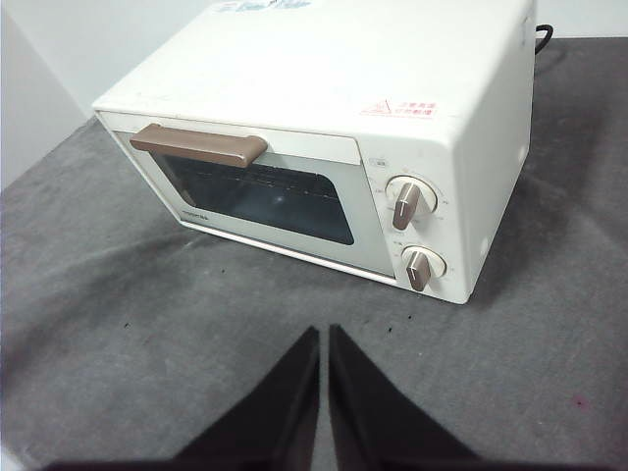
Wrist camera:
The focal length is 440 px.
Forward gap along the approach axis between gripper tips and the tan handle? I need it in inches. Approx. 9 inches.
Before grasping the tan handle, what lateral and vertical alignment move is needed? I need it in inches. It needs 3 inches left and 0 inches up.
